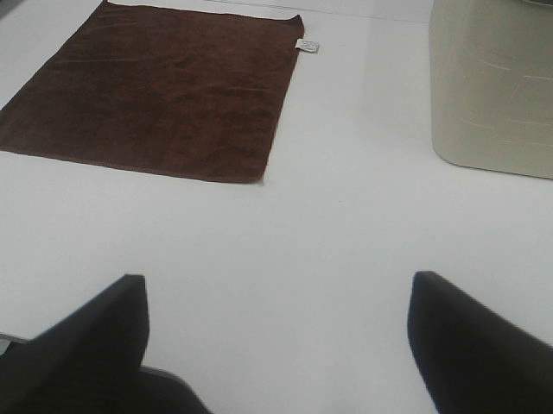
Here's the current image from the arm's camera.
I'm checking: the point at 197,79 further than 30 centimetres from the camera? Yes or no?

Yes

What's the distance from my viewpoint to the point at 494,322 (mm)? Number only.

90

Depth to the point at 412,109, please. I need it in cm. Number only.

52.8

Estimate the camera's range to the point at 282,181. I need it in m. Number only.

0.456

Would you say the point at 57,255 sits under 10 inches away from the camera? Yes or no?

No

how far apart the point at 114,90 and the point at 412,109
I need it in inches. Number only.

14.7

